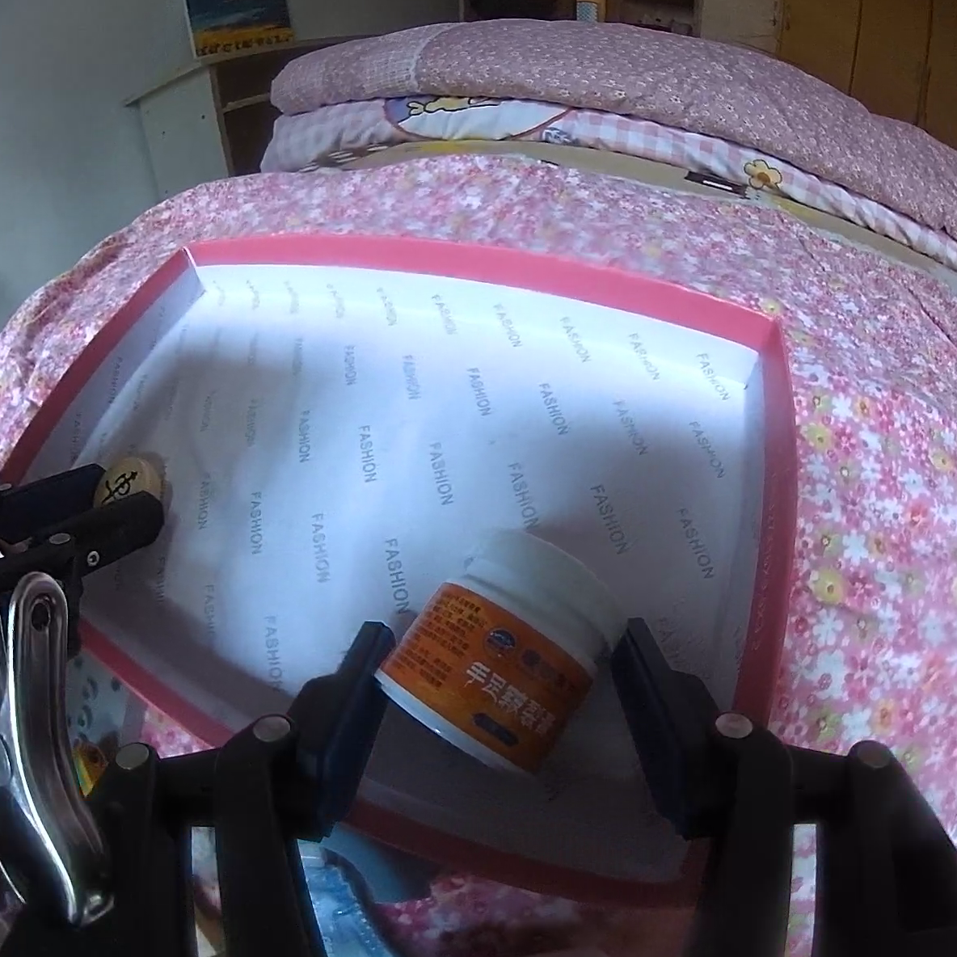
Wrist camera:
> How wide is the jar, so I know how far to open the claw? Give it in millimeters. Answer in JSON.
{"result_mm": 38}
> What's the depth to the jar? Give it in millimeters. Answer in JSON.
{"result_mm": 92}
